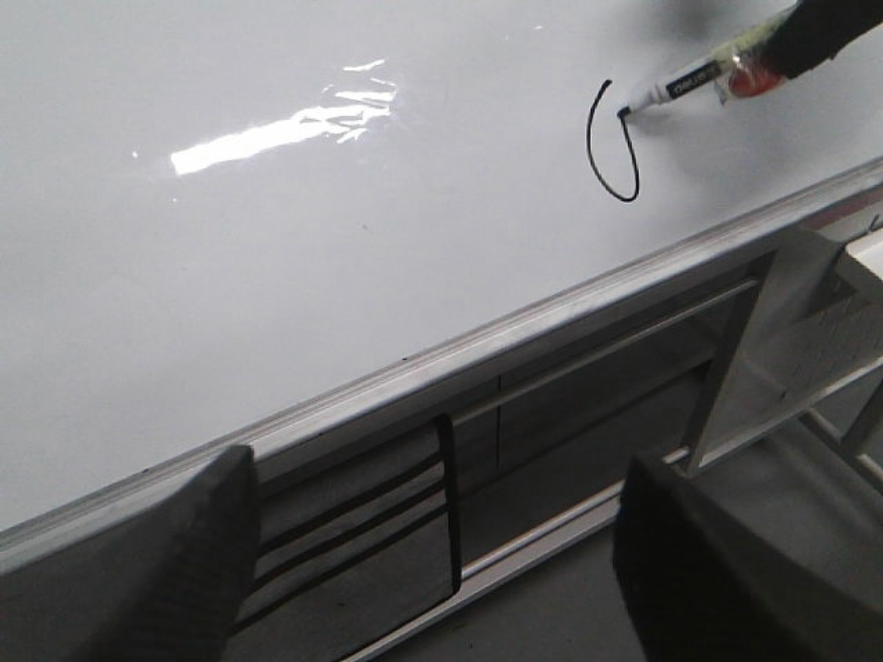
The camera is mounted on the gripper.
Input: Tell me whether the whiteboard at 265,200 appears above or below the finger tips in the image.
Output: In the image, the whiteboard at 265,200 is above the finger tips.
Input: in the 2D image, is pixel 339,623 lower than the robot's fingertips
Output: Yes.
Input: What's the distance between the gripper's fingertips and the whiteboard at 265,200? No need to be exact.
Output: Around 24 centimetres, I'd say.
